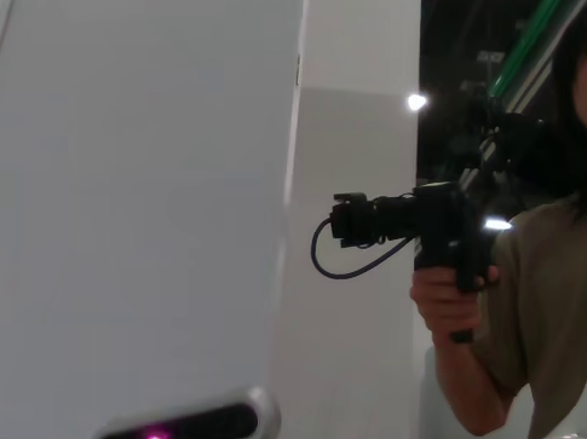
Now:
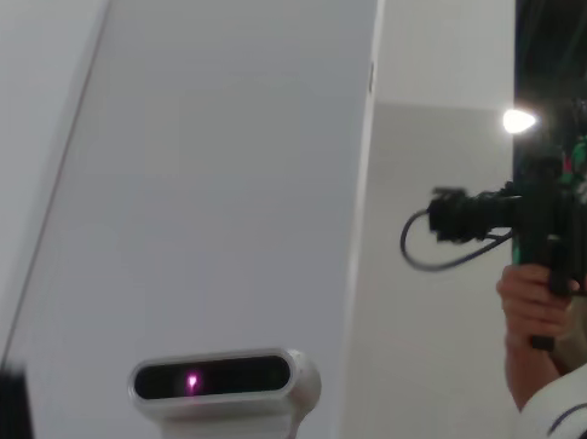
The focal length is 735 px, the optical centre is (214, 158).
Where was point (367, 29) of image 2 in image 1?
[293, 20]
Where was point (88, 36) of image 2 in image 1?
out of view
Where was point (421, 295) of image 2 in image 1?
[331, 279]
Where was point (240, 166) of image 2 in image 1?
[163, 162]
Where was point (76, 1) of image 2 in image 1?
out of view
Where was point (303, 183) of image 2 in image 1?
[229, 180]
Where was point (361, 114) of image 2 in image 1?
[288, 109]
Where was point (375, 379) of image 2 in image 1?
[287, 362]
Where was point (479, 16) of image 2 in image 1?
[388, 2]
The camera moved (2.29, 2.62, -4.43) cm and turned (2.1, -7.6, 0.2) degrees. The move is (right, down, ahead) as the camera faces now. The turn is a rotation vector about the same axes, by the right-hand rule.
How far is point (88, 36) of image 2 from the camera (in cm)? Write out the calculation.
Match in image 1: out of view, so can't triangulate
Depth by eye ~ 103.6 cm
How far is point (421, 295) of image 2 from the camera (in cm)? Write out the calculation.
Match in image 1: (331, 279)
Lens distortion: small
Without the rotation = (331, 279) rotated by (-2.1, 7.6, -0.2) degrees = (435, 310)
Disparity in y = 310 - 295 = 15 px
Pixels from centre = 310 - 158 = 152 px
Depth = (focal length * move down - pixels from centre * move ahead) / disparity = (735 * 2.62 - 152 * (-4.43)) / 15 = (1925.7 - (-673.36)) / 15 = 2599.06 / 15 = 173.3 cm
